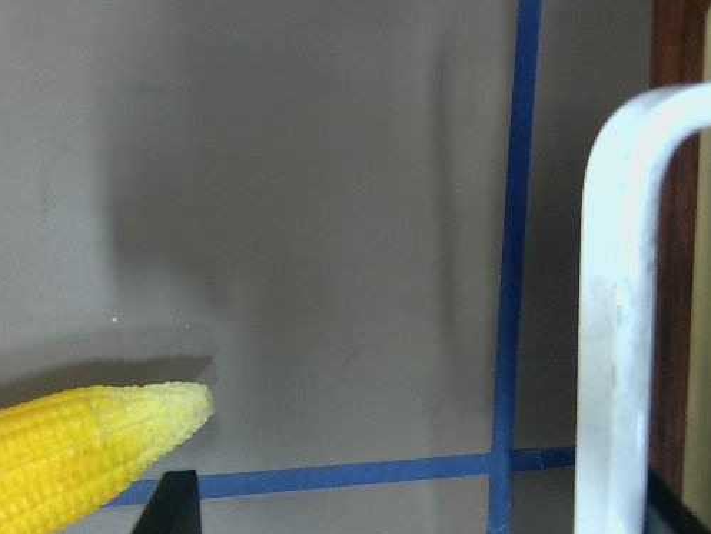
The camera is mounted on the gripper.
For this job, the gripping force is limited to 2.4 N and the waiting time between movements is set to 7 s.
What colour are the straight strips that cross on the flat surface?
Blue

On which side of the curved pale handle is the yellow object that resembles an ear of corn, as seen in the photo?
To its left

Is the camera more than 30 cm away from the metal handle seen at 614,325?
no

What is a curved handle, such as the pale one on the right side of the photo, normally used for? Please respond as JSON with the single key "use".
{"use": "gripping and pulling"}

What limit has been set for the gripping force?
2.4 N

